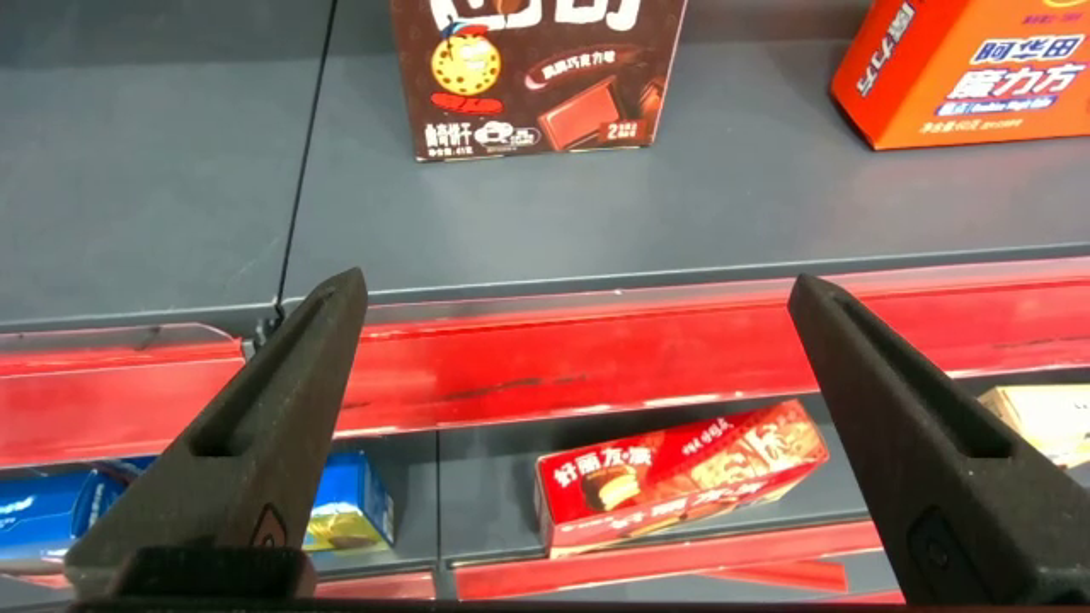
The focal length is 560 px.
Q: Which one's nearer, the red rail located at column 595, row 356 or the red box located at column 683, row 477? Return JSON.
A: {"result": "red rail"}
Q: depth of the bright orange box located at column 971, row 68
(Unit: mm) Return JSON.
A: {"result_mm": 192}
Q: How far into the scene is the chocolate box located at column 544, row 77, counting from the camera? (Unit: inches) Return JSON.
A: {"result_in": 7.3}
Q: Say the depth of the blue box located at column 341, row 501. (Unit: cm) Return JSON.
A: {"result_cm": 42.6}
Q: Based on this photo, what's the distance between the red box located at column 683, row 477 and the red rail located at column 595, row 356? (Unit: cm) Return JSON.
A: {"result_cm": 31.0}
